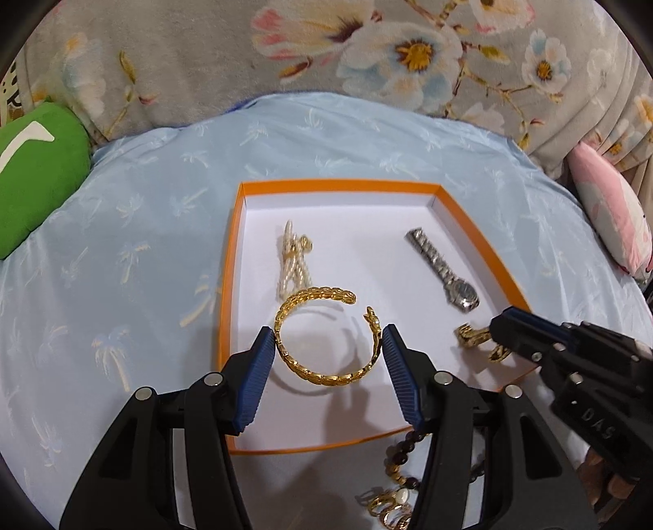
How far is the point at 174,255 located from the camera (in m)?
0.184

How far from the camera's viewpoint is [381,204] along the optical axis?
0.247 m

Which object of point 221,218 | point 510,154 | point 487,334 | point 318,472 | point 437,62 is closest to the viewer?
point 318,472

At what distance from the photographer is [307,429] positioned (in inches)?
4.46

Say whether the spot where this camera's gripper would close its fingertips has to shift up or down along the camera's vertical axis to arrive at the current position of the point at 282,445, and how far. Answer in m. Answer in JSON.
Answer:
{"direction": "down", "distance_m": 0.060}

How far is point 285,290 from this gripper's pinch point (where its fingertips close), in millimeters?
50

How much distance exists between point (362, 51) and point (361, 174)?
0.227 m

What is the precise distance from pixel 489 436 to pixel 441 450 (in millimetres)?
29

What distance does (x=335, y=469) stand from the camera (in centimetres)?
9.8

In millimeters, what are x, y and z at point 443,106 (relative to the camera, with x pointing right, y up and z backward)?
(229, 309, -380)

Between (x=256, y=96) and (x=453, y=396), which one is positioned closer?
(x=453, y=396)

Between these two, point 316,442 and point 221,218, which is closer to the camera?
point 316,442

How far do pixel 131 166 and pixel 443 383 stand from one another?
399 mm

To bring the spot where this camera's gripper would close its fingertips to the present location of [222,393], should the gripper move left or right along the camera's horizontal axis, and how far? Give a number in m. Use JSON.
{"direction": "left", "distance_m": 0.034}

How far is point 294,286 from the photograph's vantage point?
17.0cm

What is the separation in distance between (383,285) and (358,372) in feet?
0.265

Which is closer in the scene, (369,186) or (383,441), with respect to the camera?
(383,441)

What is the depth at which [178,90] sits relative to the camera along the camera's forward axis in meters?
0.284

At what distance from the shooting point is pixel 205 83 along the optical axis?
29.4 centimetres

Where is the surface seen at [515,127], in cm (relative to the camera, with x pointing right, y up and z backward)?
(42.8, 31.0, -38.3)

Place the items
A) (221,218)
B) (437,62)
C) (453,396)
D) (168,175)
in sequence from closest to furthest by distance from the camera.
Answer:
1. (453,396)
2. (221,218)
3. (168,175)
4. (437,62)

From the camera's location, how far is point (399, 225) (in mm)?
234

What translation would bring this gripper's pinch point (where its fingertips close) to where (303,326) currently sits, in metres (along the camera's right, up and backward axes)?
(-0.015, -0.004, -0.025)

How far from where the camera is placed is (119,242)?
0.610ft

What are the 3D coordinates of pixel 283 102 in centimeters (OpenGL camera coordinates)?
(-6.7, 25.4, -33.0)

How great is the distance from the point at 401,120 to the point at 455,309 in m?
0.314

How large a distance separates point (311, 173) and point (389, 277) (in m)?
0.163
